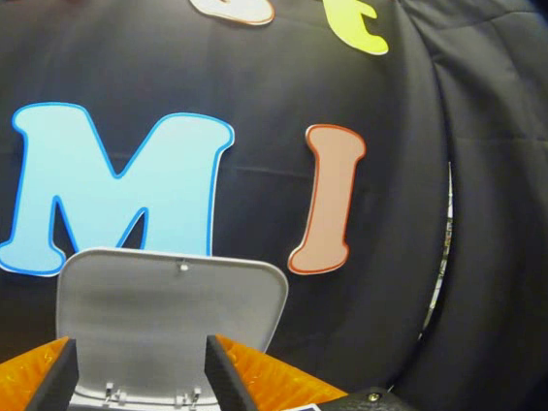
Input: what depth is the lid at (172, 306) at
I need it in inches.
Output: 8.9
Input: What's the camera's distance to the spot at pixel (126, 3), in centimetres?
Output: 40.9
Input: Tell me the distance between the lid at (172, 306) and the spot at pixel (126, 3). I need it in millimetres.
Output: 575
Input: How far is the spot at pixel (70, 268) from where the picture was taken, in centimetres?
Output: 18.4
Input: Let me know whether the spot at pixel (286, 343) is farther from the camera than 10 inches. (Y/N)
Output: Y
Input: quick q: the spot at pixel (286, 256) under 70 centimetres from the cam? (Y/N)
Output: Y
